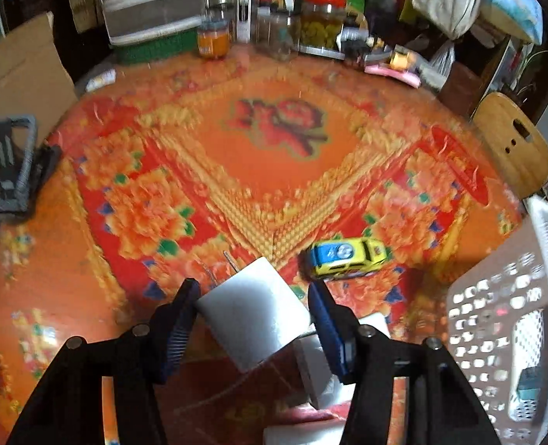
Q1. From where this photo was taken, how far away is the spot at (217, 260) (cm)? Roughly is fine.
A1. around 18 cm

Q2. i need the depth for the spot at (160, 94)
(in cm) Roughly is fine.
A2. around 30 cm

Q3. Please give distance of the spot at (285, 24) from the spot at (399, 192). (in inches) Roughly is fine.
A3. around 14 in

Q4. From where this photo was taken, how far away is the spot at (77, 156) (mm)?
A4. around 222 mm

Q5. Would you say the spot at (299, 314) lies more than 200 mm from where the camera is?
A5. no

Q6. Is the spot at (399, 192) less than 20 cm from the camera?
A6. no

